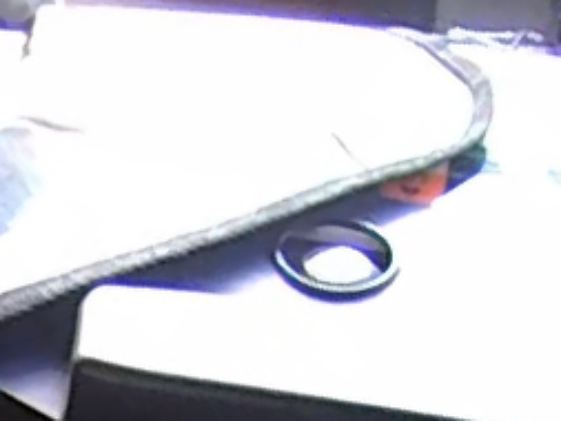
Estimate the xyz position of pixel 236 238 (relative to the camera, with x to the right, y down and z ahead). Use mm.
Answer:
(-17, 11, 484)

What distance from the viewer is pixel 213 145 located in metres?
0.836

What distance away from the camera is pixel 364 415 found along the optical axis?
1.301 ft

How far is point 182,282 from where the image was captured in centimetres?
45.5

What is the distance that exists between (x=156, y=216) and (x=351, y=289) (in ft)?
1.309

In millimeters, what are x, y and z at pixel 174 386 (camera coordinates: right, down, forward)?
(-35, 58, 404)

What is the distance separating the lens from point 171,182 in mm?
860

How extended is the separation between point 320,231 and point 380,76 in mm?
206

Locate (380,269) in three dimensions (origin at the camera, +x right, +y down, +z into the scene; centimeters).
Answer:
(4.0, 2.4, 49.7)

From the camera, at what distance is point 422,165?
542 millimetres

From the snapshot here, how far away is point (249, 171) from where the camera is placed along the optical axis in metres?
0.804

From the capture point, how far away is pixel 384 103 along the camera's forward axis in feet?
2.254

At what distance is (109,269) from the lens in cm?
45.6

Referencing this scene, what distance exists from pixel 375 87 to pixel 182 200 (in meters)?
0.205

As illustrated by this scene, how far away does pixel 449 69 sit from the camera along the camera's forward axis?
617mm
